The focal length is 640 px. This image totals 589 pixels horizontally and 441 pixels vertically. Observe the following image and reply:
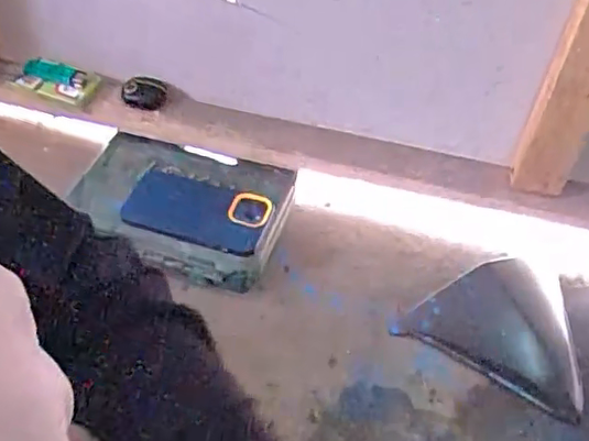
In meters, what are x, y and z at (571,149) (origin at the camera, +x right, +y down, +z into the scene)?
(0.305, -0.078, 0.676)

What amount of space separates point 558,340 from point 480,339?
93mm

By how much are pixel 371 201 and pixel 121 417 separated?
50.0cm

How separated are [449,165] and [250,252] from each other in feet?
0.854

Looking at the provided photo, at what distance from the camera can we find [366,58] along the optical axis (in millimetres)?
702

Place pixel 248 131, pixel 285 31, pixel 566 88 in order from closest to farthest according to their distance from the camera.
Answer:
pixel 566 88
pixel 285 31
pixel 248 131

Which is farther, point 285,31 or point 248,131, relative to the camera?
point 248,131

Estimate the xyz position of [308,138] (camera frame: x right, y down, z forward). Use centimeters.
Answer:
(1.8, -10.3, 79.1)

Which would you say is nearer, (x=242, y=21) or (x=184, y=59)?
(x=242, y=21)

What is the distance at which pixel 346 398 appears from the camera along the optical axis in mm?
693

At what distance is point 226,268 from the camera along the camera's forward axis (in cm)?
73.6

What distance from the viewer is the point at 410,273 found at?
2.651 feet

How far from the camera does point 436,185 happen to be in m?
0.746

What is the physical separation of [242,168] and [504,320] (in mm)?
370

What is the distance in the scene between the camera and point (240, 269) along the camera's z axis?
73.5cm

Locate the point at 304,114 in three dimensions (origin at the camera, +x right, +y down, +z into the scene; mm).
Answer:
(13, -138, 823)

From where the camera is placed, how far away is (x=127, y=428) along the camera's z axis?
0.366 metres

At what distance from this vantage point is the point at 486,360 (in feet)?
2.305

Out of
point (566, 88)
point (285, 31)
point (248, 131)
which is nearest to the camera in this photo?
point (566, 88)

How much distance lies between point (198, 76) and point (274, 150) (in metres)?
0.167

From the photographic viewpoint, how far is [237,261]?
0.731 metres

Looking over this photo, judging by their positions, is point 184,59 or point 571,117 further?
point 184,59

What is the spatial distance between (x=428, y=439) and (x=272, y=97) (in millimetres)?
455
